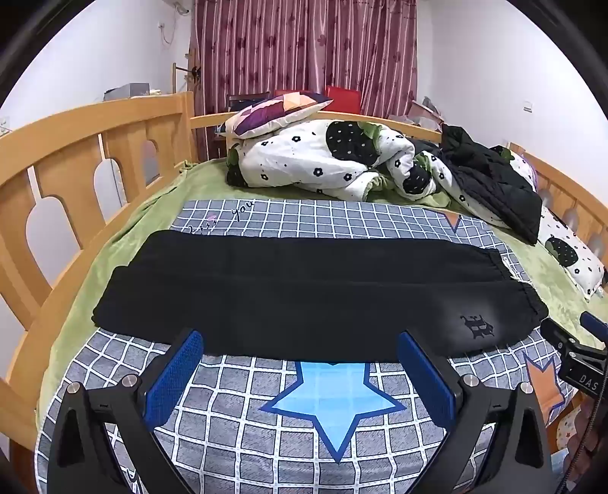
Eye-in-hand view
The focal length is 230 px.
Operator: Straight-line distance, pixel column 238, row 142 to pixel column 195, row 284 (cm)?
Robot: Around 60.6 centimetres, point to point.
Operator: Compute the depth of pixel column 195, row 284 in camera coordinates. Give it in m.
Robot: About 0.377 metres.
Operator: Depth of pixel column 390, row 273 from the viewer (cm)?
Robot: Depth: 43.4 centimetres.
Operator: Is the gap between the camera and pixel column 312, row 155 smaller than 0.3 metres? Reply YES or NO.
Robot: NO.
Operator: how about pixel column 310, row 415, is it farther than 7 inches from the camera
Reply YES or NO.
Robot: YES.
